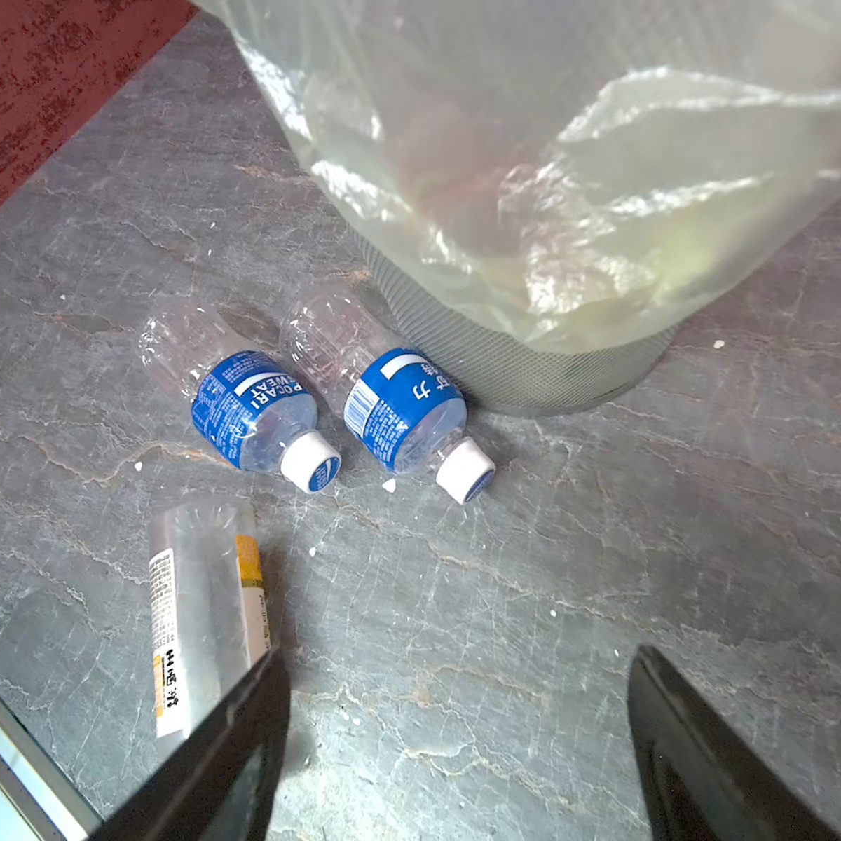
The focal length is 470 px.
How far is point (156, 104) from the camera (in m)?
0.51
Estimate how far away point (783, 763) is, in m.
0.24
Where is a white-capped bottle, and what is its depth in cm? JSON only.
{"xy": [252, 410], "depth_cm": 28.0}
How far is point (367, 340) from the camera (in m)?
0.29
